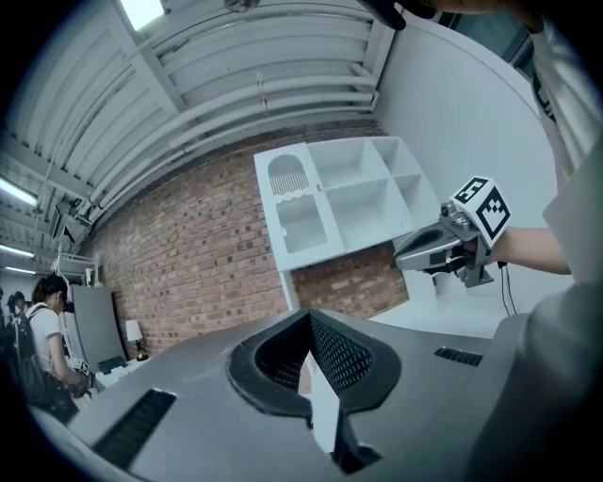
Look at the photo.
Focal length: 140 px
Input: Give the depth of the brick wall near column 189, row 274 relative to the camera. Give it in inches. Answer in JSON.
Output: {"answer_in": 33.7}
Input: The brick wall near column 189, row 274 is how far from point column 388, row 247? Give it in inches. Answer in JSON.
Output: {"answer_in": 56.7}
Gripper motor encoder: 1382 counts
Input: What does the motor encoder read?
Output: 1382 counts
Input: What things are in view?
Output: In view are a brick wall, a white cabinet with shelves, a lamp with a white shade, ceiling pipes and lights, a person in a white top, a hand-held gripper with a black-and-white marker cube, and the black gripper jaws in front.
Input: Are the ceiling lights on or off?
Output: The ceiling lights are on.
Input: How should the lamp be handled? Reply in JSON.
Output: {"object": "lamp", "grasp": "hold by the base", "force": "gentle", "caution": "keep it upright and avoid crushing the shade"}
